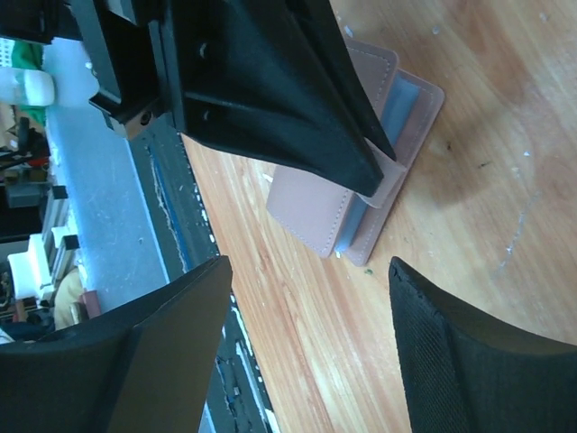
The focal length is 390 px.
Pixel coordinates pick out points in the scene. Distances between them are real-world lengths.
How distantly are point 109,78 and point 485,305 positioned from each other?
173 millimetres

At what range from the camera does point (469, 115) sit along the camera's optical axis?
6.33 inches

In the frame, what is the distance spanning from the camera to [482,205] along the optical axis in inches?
6.32

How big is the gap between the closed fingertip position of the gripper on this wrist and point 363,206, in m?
0.071

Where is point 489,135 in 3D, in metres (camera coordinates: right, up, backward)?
(0.084, 0.034, -0.155)

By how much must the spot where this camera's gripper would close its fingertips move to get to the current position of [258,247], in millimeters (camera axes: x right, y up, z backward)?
(-29, -5, -153)

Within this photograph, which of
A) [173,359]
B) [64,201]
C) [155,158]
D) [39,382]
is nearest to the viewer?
[39,382]

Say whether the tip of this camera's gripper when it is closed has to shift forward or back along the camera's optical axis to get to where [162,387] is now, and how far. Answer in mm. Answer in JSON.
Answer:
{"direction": "back", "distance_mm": 59}

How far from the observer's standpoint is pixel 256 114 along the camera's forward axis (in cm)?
14.1

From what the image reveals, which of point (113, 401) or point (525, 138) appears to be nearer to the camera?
point (113, 401)

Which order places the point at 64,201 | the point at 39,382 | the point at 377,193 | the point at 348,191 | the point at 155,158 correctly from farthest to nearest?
the point at 64,201 > the point at 155,158 > the point at 348,191 > the point at 377,193 > the point at 39,382

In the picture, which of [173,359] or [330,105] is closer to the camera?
[173,359]

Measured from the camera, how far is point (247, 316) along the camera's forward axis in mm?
328

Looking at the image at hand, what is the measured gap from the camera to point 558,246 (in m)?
0.139

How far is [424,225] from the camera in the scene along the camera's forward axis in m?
0.185

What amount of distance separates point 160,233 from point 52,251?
62.2 centimetres

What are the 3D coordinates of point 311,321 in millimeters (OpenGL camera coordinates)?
(16, -71, -263)

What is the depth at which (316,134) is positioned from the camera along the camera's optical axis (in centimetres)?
14.2

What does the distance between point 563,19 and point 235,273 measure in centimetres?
27.6

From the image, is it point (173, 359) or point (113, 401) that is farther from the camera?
point (173, 359)

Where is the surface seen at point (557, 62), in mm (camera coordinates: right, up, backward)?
(98, 56, -132)

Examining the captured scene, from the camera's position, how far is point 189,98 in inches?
5.59

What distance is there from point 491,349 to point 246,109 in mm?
110

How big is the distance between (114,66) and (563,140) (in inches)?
6.25

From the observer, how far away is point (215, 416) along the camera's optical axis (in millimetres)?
390

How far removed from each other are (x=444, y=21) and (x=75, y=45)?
65.9 centimetres

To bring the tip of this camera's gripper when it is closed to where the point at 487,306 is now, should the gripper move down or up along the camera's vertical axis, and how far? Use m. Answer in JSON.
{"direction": "down", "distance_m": 0.021}
